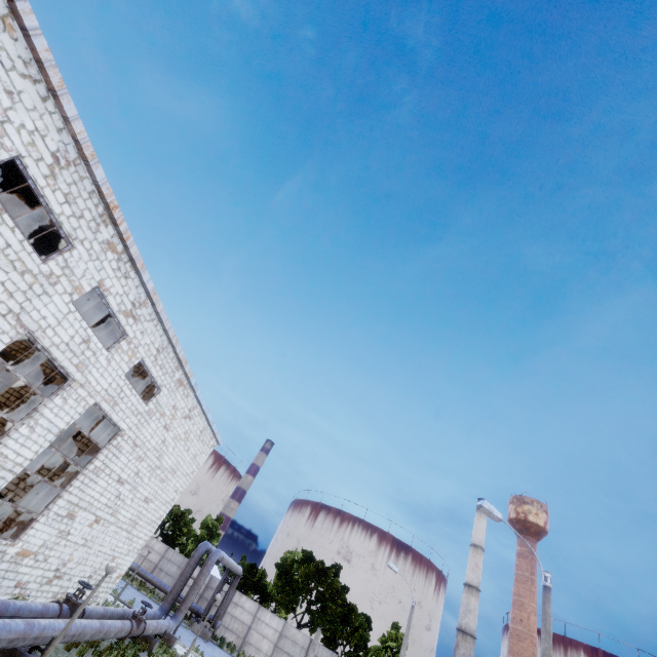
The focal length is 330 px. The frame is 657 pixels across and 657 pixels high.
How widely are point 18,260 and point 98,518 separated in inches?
541

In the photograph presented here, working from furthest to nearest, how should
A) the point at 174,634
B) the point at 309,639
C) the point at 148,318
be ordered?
the point at 309,639, the point at 174,634, the point at 148,318

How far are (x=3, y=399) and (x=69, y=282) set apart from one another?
1199 cm

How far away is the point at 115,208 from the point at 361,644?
48.9 meters

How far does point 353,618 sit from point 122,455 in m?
38.1

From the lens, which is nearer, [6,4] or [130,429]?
[6,4]

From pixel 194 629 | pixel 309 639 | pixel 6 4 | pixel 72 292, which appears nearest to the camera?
pixel 6 4

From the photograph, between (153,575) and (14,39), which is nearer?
(14,39)

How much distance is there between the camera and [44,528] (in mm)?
13695

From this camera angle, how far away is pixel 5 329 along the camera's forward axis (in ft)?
32.2

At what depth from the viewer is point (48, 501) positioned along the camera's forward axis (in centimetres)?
1372

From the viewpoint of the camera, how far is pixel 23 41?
7992 millimetres

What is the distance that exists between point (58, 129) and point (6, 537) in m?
14.7

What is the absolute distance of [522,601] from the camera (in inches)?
2379

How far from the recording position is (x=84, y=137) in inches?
383

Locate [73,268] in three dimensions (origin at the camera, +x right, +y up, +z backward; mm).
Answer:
(-8548, 2012, -11008)

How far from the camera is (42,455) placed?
1446 cm

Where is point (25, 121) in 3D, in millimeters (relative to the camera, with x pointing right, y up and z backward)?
(-7893, 5382, -8547)

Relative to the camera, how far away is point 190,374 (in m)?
19.0

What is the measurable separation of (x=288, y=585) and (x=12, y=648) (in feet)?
107

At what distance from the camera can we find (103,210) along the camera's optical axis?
11242mm

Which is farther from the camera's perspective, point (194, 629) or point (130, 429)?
point (194, 629)

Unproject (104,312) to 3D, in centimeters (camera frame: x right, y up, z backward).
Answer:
(-1232, 87, -1805)
